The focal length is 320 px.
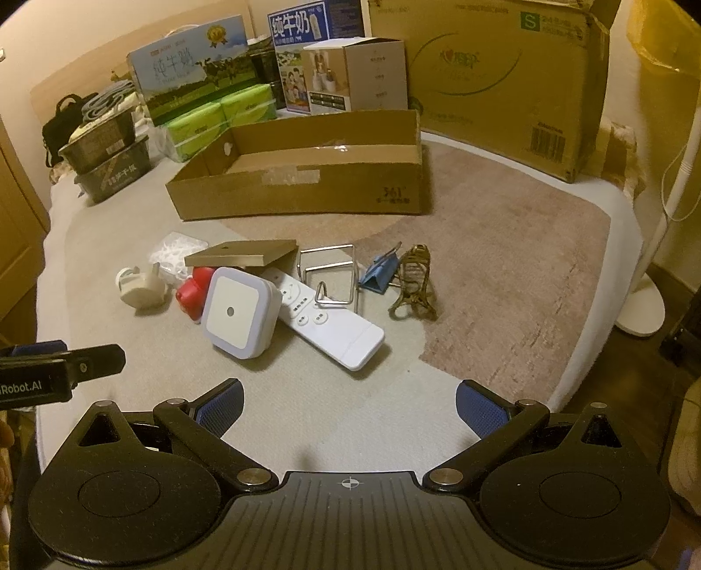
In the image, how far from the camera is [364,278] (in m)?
0.291

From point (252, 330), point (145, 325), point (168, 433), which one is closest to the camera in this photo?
point (168, 433)

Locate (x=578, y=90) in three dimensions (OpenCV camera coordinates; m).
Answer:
(0.300, -0.279, 0.281)

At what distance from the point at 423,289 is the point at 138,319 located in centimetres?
29.5

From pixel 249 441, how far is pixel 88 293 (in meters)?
0.340

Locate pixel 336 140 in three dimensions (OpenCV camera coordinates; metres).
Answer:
(-0.023, -0.271, 0.498)

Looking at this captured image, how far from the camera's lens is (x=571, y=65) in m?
0.262

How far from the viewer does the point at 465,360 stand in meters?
0.231

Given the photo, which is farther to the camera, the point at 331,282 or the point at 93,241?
the point at 93,241

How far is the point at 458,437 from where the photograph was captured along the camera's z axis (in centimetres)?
19.5

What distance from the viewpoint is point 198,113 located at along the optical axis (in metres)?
0.547

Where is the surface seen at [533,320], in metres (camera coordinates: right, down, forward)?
(0.155, 0.015, 0.245)

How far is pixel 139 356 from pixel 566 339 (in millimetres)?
388

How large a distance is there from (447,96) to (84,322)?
0.631 meters

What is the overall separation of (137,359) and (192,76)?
0.622m

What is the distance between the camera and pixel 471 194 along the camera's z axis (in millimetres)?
379

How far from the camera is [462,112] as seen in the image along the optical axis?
447 mm

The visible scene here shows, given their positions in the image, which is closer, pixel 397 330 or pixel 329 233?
pixel 397 330

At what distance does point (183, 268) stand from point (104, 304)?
141 mm

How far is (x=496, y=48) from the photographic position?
1.063 feet

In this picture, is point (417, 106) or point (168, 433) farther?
point (417, 106)

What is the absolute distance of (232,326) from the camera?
24.2cm

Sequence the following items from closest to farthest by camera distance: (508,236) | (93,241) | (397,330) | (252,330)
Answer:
(252,330) → (397,330) → (508,236) → (93,241)
